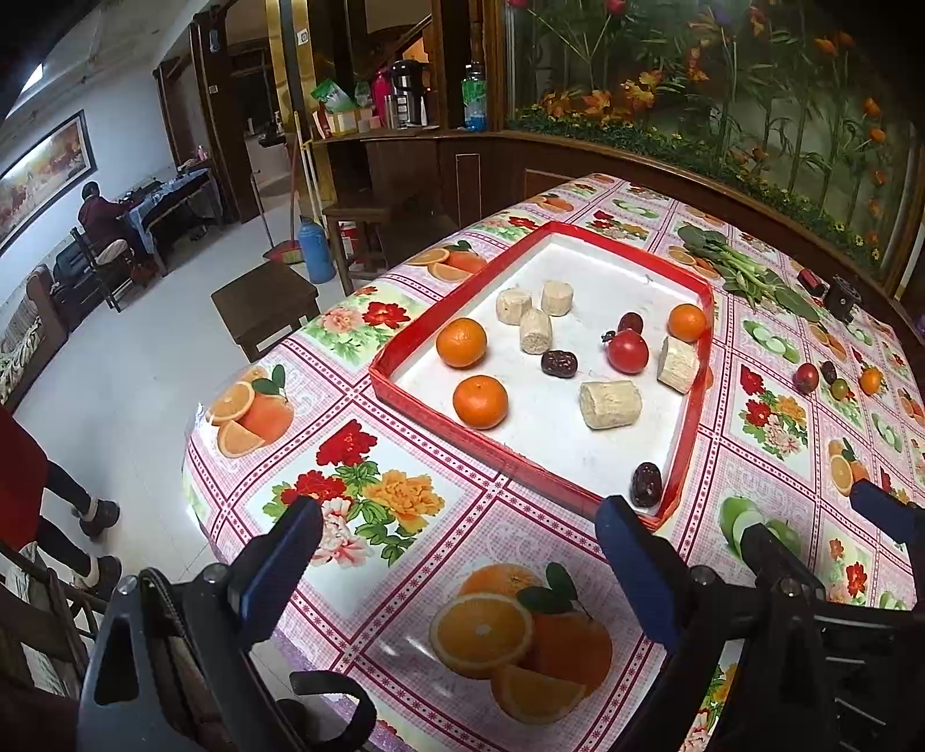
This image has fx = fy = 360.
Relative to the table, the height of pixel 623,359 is 2.3 cm.
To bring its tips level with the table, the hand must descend 6.3 cm.
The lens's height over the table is 18.4 cm.
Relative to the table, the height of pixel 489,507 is 0.0 cm.
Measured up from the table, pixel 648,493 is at 1.6 cm.
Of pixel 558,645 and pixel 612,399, pixel 558,645 is lower.
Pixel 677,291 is 1.7 cm above the table.
